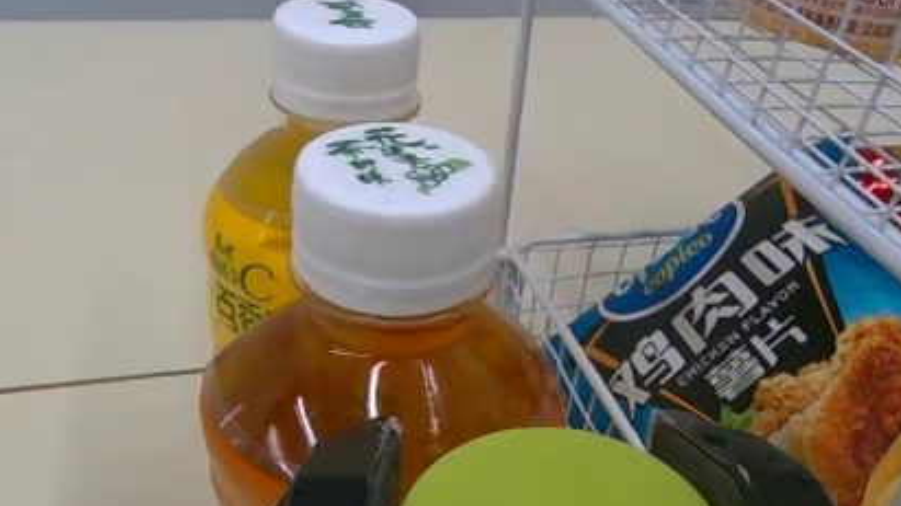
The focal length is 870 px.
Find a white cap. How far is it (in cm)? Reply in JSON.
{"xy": [395, 215], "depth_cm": 11.2}
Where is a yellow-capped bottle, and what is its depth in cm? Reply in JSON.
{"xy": [343, 47], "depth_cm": 15.9}
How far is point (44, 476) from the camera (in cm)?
27.9
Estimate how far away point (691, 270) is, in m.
0.243
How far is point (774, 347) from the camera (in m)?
0.210
